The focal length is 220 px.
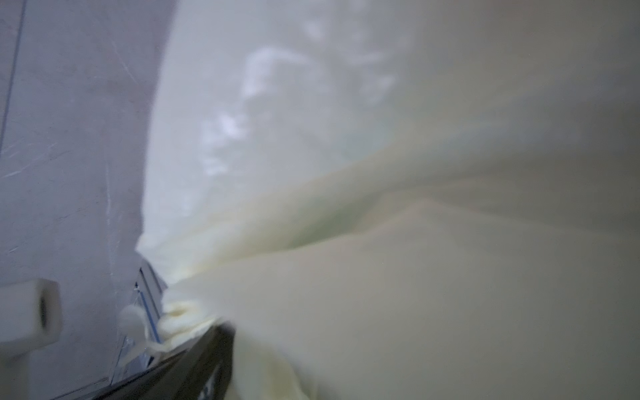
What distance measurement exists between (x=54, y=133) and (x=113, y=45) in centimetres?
12.5

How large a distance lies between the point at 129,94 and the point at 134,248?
238 mm

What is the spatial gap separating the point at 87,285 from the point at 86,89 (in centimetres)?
28.7

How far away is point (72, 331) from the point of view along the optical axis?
1.240 ft

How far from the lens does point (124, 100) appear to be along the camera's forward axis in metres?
0.306

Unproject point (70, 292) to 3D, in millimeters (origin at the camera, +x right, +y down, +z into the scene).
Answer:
(-373, 137, 353)

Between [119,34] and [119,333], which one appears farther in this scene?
[119,333]

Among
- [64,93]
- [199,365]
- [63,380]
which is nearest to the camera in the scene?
[199,365]

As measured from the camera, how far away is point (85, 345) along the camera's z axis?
40.3cm

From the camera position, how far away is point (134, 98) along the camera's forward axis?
0.312 metres

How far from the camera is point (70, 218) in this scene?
0.317m

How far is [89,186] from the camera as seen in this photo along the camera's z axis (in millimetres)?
317

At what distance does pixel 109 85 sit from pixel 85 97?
30 mm

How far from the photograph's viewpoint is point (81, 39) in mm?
260

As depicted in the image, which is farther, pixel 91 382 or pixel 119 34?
pixel 91 382

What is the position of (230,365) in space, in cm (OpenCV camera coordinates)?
(-2.7, 5.4, 7.9)

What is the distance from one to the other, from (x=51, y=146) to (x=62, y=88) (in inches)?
2.69

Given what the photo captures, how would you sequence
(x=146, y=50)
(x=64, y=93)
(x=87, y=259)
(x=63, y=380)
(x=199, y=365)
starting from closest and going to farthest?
(x=199, y=365) → (x=64, y=93) → (x=146, y=50) → (x=87, y=259) → (x=63, y=380)

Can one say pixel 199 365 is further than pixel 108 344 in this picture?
No

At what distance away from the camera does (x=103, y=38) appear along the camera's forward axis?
0.271 meters

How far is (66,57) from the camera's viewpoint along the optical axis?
0.844ft

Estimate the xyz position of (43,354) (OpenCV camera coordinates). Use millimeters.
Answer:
(-431, 236, 365)

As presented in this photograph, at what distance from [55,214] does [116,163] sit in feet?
0.318
